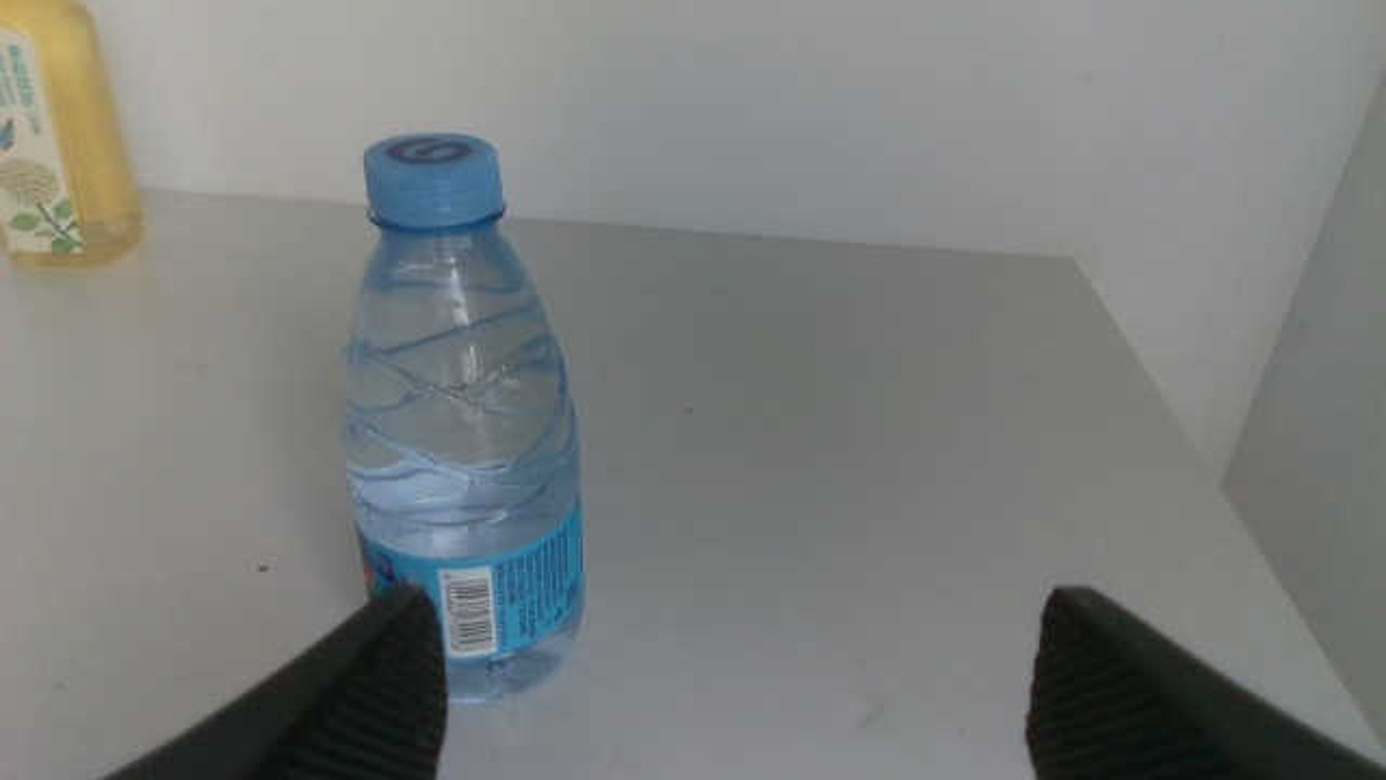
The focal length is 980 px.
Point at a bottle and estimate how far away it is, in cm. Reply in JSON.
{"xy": [460, 421], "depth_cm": 24.5}
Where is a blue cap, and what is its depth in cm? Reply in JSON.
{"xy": [429, 172], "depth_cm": 21.8}
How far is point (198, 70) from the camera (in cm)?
60.8
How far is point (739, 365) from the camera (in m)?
0.500
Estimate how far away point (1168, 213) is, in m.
0.624
